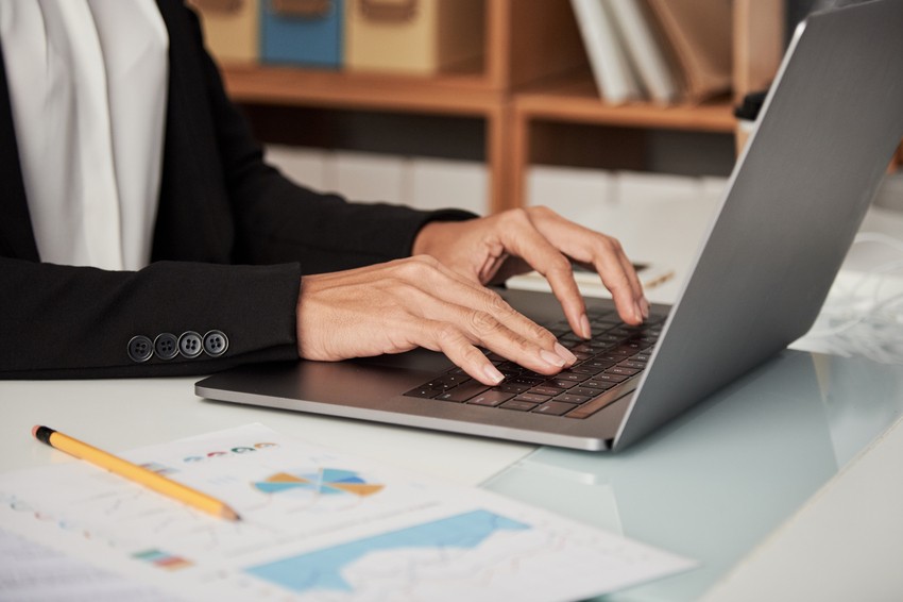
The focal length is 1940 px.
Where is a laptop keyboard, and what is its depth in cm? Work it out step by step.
Location: (566, 387)
Opposite edges: (407, 396), (651, 349)
Apparent span = sqrt((651 - 407)**2 + (396 - 349)**2) = 248 px
Actual span ~ 15.1 cm
Depth = focal length * actual span / apparent span = 1940 * 15.1 / 248 = 118.1 cm
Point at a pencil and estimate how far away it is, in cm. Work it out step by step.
Location: (132, 471)
Opposite edges: (32, 429), (238, 518)
Apparent span = sqrt((238 - 32)**2 + (518 - 429)**2) = 224 px
Actual span ~ 11.8 cm
Depth = focal length * actual span / apparent span = 1940 * 11.8 / 224 = 102.2 cm
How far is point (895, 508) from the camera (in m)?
1.022
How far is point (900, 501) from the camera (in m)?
1.033
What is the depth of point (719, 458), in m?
1.085
